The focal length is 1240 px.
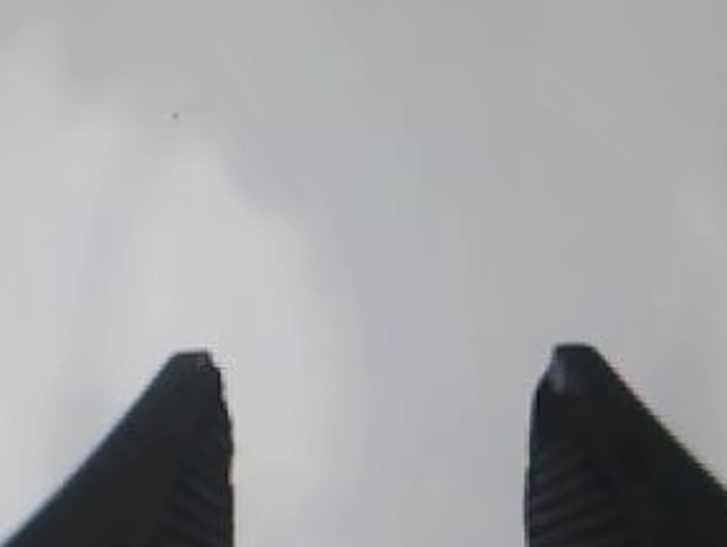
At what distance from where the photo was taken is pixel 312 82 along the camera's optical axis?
0.26 metres

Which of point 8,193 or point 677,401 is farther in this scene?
point 8,193

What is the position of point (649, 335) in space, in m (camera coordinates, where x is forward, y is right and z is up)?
(0.240, 0.055, -0.012)

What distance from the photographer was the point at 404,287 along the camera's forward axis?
9.83 inches

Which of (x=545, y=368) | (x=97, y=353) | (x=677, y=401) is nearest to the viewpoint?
(x=545, y=368)

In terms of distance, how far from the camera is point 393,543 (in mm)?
247

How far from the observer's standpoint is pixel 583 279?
24.3cm

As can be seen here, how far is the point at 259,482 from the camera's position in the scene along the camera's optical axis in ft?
0.83

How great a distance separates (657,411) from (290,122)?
0.09 meters

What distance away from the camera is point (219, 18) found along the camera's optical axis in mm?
261

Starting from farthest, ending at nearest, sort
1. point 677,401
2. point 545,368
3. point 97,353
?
1. point 97,353
2. point 677,401
3. point 545,368

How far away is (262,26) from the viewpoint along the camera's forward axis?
259 mm

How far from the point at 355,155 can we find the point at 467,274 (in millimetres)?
33

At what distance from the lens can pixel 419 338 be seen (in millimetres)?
248

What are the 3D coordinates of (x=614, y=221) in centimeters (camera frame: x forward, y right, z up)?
(24.3, 4.9, 1.0)

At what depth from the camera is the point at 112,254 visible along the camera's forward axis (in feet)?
0.86

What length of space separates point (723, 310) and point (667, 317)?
10 mm

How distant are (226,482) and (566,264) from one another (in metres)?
0.14

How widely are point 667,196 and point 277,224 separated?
7.8 centimetres

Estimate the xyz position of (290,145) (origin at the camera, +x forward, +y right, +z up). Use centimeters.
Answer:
(25.6, -1.5, 2.6)

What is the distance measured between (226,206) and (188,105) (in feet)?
0.08

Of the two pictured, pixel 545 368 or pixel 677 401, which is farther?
pixel 677 401
